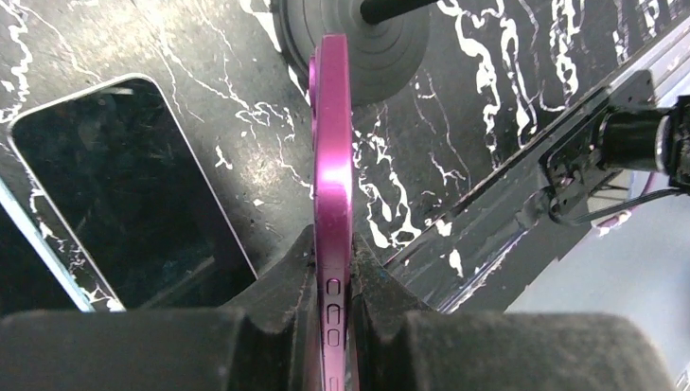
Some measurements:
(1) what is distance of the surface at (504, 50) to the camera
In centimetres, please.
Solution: Estimated at 34.4 cm.
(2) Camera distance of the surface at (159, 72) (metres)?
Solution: The depth is 0.217 m.
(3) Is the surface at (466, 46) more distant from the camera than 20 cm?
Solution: Yes.
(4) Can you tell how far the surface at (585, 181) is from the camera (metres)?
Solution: 0.418 m.
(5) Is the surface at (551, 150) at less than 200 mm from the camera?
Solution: No.
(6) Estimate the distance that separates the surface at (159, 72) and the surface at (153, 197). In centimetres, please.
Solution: About 6.7 cm.
